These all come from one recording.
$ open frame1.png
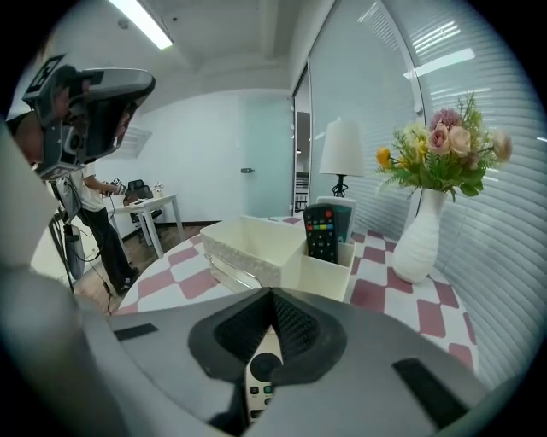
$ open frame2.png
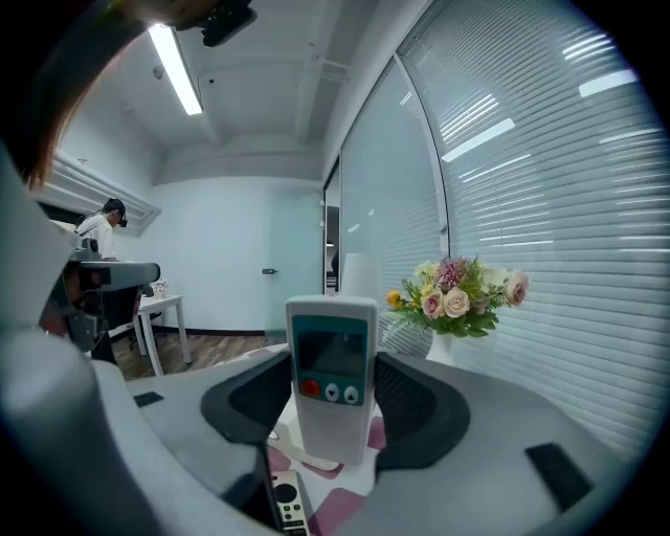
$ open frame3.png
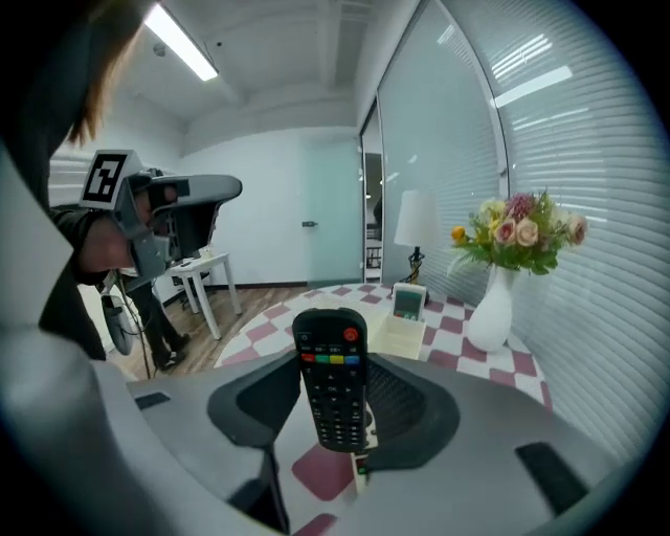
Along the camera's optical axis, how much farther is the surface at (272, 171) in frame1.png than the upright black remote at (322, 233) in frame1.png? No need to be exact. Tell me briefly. 197 cm more distance.
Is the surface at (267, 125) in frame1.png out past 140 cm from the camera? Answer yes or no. Yes.
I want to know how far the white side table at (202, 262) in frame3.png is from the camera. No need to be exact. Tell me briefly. Maybe 125 cm.
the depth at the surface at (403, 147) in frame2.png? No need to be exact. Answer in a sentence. The depth is 60 cm.
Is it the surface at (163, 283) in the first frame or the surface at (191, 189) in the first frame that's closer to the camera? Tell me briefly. The surface at (163, 283) in the first frame, it seems.
